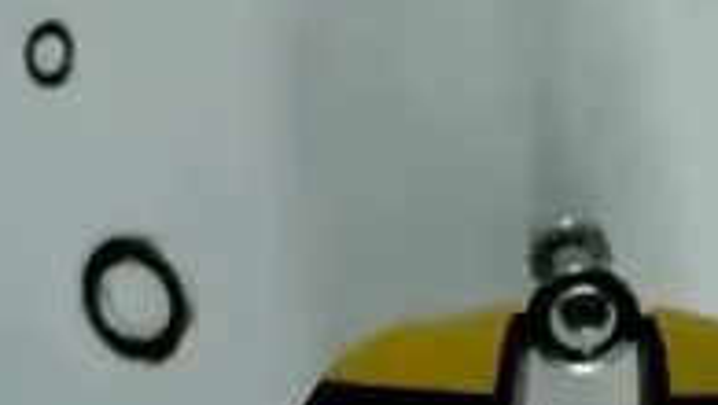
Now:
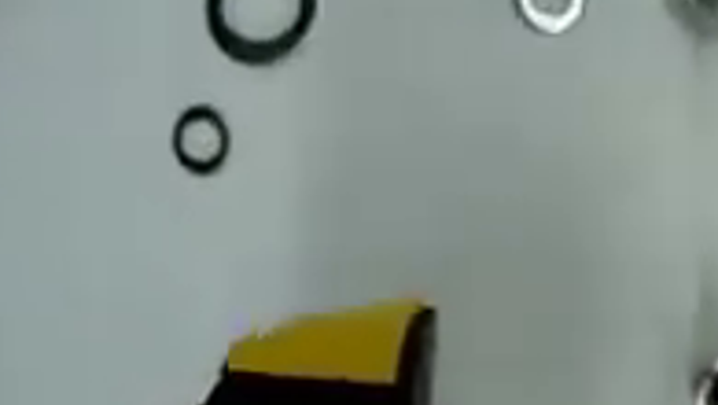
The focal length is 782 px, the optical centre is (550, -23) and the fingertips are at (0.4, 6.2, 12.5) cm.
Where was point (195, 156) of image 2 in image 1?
[44, 70]
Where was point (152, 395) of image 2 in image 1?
[34, 317]
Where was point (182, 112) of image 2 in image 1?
[31, 30]
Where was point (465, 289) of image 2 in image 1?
[299, 174]
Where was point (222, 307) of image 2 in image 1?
[81, 218]
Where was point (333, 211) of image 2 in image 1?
[171, 111]
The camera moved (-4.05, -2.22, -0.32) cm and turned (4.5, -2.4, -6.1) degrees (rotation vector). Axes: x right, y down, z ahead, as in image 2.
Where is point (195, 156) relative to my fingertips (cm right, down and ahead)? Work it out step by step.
Match in image 1: (44, 70)
Lens distortion: too large to triangulate
Depth by eye ≈ 19.7 cm
Right of the camera ≈ -9.9 cm
Down from the camera ≈ 5.0 cm
Offset = (right, down, depth) - fingertips = (-9.9, 5.0, 19.7) - (0.4, 6.2, 12.5) = (-10.3, -1.2, 7.2) cm
If I closed now, would that point be between the fingertips? no
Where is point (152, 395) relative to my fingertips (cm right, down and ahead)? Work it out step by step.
Match in image 1: (34, 317)
Lens distortion: too large to triangulate
Depth by eye ≈ 17.7 cm
Right of the camera ≈ -11.3 cm
Down from the camera ≈ 11.8 cm
Offset = (right, down, depth) - fingertips = (-11.3, 11.8, 17.7) - (0.4, 6.2, 12.5) = (-11.7, 5.6, 5.2) cm
If I closed now, would that point be between the fingertips? no
